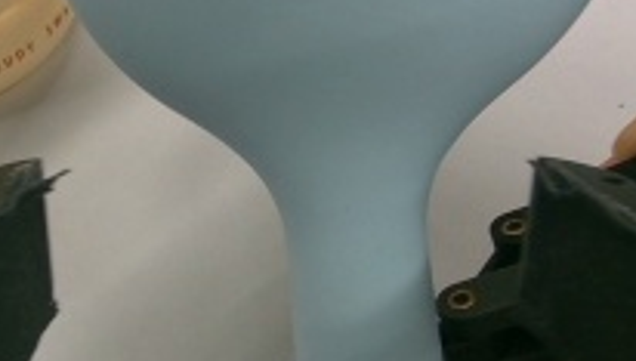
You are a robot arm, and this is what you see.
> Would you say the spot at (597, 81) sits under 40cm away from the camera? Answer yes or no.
Yes.
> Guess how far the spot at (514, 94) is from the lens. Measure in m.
0.253m.
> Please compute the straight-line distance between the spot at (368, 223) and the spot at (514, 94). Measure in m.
0.180m.
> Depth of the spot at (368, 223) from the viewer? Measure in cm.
8.9cm.
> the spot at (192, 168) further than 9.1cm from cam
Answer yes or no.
Yes.
